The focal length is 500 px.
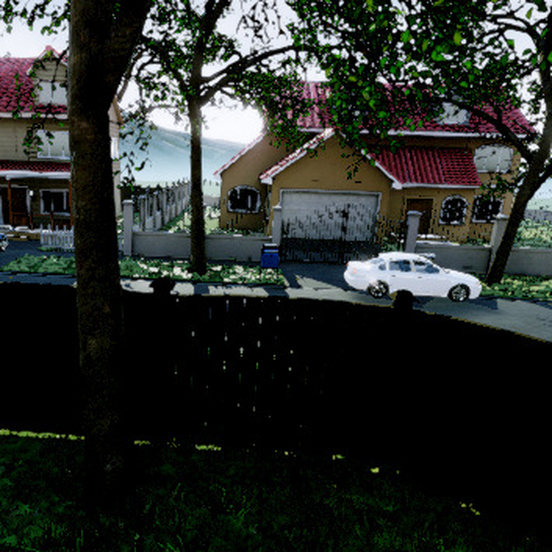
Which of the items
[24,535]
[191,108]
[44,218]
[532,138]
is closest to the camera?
[24,535]

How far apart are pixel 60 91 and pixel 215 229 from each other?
12.2 metres

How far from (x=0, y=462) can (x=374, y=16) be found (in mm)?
7721

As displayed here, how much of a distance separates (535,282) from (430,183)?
10.7m

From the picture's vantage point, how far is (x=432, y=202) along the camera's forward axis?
3154 centimetres

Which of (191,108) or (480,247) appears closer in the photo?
(191,108)

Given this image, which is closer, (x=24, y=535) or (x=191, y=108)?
(x=24, y=535)

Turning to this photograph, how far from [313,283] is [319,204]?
8.44 m

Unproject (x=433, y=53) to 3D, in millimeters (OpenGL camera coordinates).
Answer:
(1880, 2726, -6798)

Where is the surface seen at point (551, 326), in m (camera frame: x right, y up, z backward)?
(8.09, -1.58, -16.49)

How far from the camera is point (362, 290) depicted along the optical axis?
19523 millimetres

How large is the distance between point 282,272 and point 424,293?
5.62 m

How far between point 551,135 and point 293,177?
1105cm

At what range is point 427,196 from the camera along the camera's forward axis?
3137 centimetres

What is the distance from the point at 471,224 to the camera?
3409 cm

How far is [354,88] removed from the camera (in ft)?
25.1

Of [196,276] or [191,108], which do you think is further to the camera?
[196,276]

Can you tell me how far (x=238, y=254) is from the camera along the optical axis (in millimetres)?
23009

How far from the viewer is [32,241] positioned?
2400cm

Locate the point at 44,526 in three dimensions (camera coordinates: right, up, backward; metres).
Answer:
(-2.71, -2.93, -5.33)

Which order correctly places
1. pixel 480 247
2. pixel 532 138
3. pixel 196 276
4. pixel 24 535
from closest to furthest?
pixel 24 535 → pixel 196 276 → pixel 532 138 → pixel 480 247

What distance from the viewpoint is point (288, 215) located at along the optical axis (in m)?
27.2

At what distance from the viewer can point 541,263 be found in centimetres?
2417
